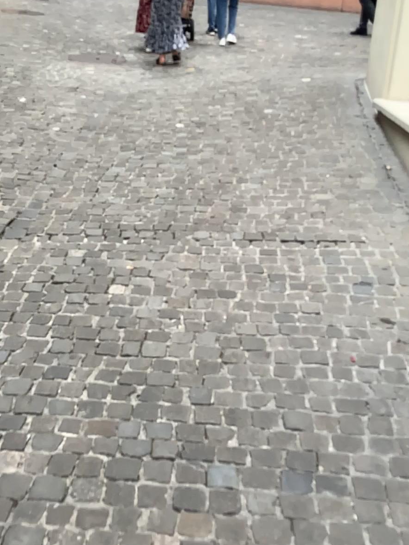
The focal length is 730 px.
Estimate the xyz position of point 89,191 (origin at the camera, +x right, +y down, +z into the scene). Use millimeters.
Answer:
(-711, -505, 4507)

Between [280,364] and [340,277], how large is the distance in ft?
2.79

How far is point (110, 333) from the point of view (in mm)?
2955

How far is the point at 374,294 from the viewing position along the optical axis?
3329 millimetres

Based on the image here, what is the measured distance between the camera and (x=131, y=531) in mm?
1963

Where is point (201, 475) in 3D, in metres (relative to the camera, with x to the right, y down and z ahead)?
(-0.01, 0.61, 2.18)

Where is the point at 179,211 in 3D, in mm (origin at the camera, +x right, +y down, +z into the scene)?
(-142, -351, 4235)

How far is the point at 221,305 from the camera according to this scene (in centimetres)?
321

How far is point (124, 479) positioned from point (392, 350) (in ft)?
4.11

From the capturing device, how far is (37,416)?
7.97 ft

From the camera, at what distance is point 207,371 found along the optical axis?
2.71m

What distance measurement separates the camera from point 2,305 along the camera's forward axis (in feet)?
10.3

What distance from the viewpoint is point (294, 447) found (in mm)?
2322

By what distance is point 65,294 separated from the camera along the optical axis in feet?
10.7
